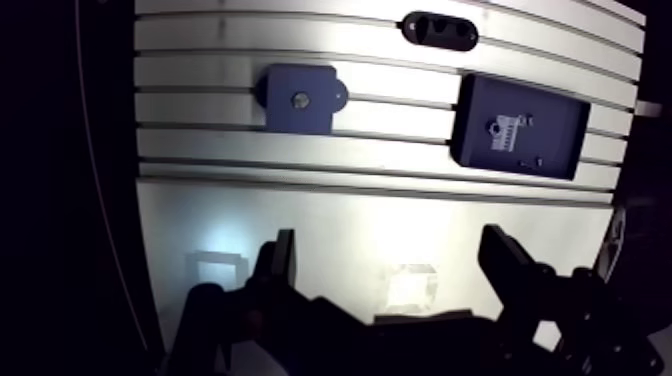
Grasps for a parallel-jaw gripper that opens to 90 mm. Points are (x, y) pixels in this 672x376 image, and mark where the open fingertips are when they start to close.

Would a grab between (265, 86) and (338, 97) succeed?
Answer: Yes

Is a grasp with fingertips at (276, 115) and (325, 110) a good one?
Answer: No

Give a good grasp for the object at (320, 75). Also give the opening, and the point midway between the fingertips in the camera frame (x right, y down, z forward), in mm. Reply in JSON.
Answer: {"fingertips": [[263, 94], [339, 100]], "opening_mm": 90, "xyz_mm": [-23, -111, 442]}

